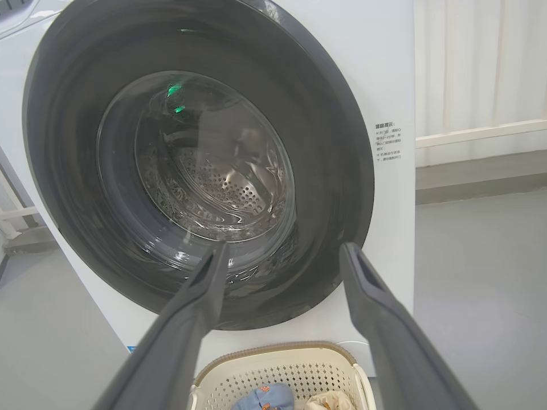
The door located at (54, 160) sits 39.0cm from the camera.
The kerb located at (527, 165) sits 112.4cm from the camera.
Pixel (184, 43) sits 30.4cm from the camera.
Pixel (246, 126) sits 38.3cm from the camera.
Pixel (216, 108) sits 38.3cm from the camera.
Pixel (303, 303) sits 39.9cm from the camera.
